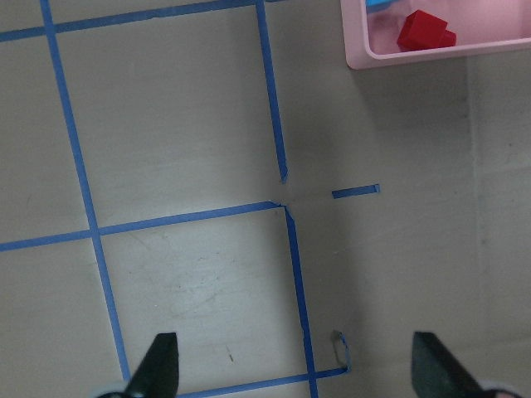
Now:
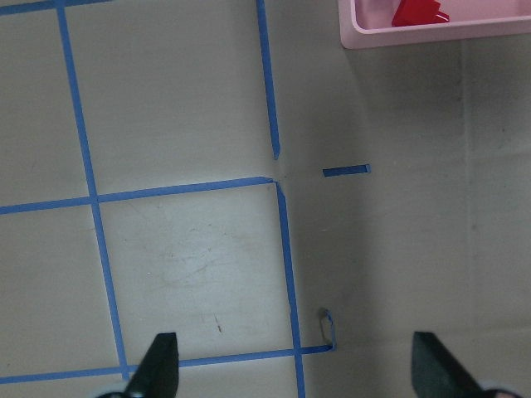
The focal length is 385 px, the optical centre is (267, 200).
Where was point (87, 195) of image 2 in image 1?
[87, 228]
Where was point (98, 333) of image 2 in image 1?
[104, 370]
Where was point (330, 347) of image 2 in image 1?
[345, 369]
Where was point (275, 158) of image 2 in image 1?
[283, 182]
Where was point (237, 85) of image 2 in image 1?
[241, 109]
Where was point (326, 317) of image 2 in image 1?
[340, 340]
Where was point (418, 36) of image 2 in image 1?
[428, 57]
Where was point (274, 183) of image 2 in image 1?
[282, 207]
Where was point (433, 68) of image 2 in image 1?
[439, 85]
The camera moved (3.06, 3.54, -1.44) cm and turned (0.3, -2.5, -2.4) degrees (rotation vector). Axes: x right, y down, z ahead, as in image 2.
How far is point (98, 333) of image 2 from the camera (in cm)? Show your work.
Match in image 1: (104, 370)
Lens distortion: small
Without the rotation = (104, 370) rotated by (-0.3, 2.5, 2.4) degrees = (116, 363)
Disparity in y = 363 - 333 = 30 px
Pixels from centre = 363 - 200 = 163 px
Depth = (focal length * move down - pixels from centre * move ahead) / disparity = (385 * 3.54 - 163 * (-1.44)) / 30 = (1362.9 - (-234.72)) / 30 = 1597.62 / 30 = 53.3 cm
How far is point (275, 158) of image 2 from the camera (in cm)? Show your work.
Match in image 1: (283, 182)
Lens distortion: small
Without the rotation = (283, 182) rotated by (-0.3, 2.5, 2.4) degrees = (301, 185)
Disparity in y = 185 - 158 = 27 px
Pixels from centre = 185 - 200 = -15 px
Depth = (focal length * move down - pixels from centre * move ahead) / disparity = (385 * 3.54 - (-15) * (-1.44)) / 27 = (1362.9 - 21.6) / 27 = 1341.3 / 27 = 49.7 cm
